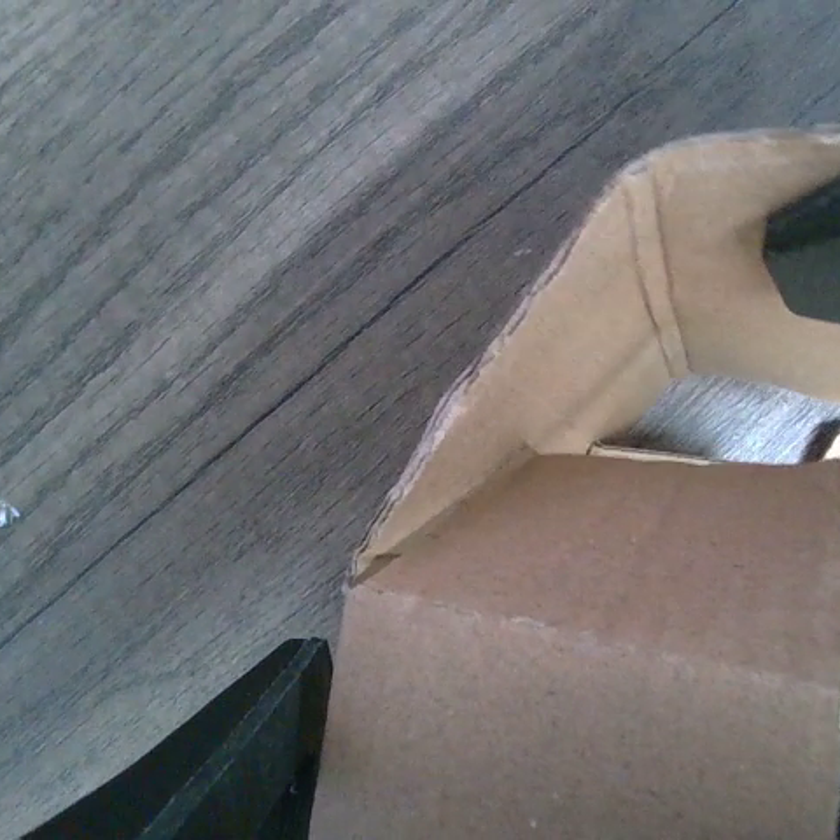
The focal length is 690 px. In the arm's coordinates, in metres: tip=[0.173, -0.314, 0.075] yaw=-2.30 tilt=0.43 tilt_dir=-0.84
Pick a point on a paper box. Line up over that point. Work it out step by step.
Paper box: at (595, 646)
Going straight down, the gripper lands at: (499, 675)
Offset right in the image ≈ 0.006 m
Offset up in the image ≈ 0.016 m
Image right, in the arm's axes = (cos(yaw), sin(yaw)) = (cos(-2.30), sin(-2.30)) = (-0.666, -0.746)
Image up, in the arm's axes = (-sin(yaw), cos(yaw)) = (0.746, -0.666)
Move = offset right × image right + offset up × image up = 0.006 × (-0.666, -0.746) + 0.016 × (0.746, -0.666) = (0.008, -0.015) m
New position = tip + move = (0.173, -0.314) + (0.008, -0.015) = (0.181, -0.329) m
Length of the move = √(0.008² + (-0.015)²) = 0.017 m
Lined up already (within 0.02 m)? 0.017 < 0.02, so yes
